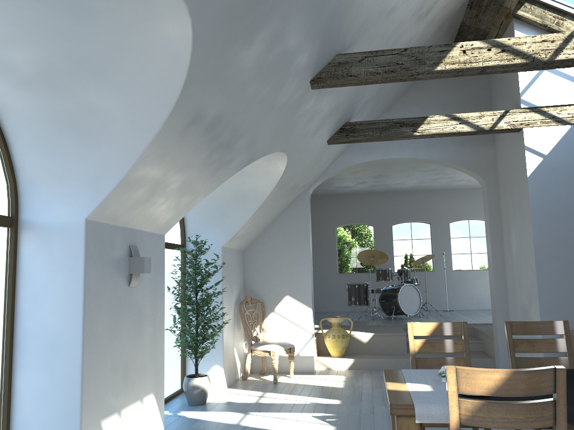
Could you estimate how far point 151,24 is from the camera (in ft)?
8.50

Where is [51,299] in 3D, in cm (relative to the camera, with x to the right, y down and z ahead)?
(-156, 56, 328)

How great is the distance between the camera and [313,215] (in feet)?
41.7

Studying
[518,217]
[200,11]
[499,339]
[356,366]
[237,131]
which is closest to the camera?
[200,11]

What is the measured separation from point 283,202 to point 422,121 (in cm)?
222

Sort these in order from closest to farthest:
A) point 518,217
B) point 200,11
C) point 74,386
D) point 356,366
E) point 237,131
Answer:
point 200,11, point 74,386, point 237,131, point 518,217, point 356,366

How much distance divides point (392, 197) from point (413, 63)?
840 centimetres

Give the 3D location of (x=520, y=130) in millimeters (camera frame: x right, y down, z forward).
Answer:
(2844, -1035, 6056)

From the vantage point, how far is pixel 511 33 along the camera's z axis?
20.4 ft

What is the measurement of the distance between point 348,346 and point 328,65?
494cm

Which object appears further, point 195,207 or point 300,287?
point 300,287

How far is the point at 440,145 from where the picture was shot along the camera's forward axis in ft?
24.0

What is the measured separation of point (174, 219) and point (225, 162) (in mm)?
704

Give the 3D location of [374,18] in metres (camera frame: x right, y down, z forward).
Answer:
(0.77, -1.73, 4.37)

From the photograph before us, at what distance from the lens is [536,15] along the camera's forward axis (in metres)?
5.97

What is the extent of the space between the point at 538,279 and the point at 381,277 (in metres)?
4.43

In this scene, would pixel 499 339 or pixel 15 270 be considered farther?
pixel 499 339

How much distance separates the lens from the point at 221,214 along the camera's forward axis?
6.42 meters

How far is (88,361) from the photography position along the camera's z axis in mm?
3261

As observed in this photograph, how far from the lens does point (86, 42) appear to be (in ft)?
8.96

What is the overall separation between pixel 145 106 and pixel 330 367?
18.0ft

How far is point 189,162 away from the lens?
12.6ft

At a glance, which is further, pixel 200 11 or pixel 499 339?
pixel 499 339
